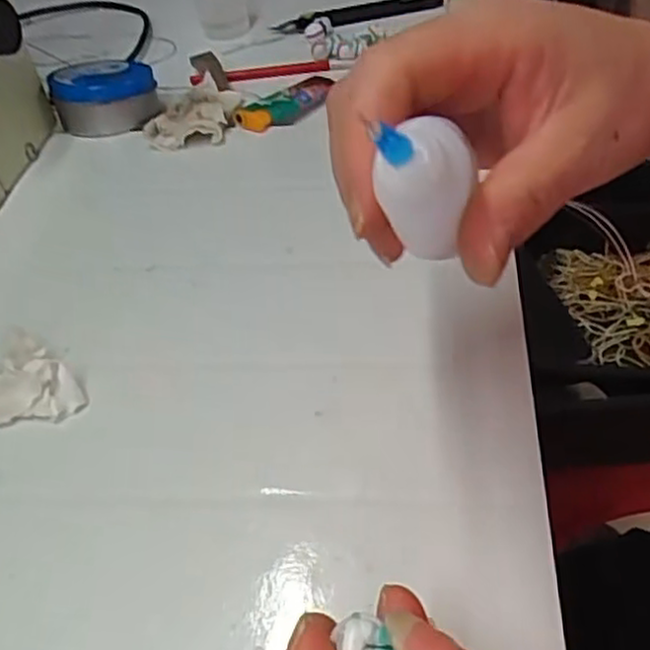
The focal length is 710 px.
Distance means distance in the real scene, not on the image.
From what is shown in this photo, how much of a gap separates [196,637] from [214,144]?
0.959 ft

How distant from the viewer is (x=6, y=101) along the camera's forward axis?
0.42m

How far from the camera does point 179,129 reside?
17.36 inches

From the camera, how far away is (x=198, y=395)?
302 millimetres

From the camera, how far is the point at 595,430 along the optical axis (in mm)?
541

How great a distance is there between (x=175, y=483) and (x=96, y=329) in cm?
9.8

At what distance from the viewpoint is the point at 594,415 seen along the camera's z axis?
528 mm

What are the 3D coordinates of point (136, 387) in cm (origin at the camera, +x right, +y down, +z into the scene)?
(-7.9, 2.6, 30.8)

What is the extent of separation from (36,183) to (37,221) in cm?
3.6

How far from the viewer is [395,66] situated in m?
0.18

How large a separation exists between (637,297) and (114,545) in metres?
0.58

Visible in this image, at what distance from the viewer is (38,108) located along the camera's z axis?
45.6 centimetres

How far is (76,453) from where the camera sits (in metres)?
0.29

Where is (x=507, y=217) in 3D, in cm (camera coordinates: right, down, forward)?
(4.8, -2.8, 18.5)

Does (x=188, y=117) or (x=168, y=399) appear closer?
(x=168, y=399)

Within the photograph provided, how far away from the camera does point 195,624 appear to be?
0.23 metres

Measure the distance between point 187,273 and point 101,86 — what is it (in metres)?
0.16

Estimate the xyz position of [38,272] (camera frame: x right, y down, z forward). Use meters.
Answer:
(-0.143, -0.026, 0.373)

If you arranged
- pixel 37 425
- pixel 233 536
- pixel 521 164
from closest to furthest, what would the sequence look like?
pixel 521 164
pixel 233 536
pixel 37 425

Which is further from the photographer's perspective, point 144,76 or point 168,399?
point 144,76

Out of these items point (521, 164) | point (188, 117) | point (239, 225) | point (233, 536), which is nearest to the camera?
point (521, 164)

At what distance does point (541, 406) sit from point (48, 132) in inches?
15.43

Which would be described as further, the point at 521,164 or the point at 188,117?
the point at 188,117
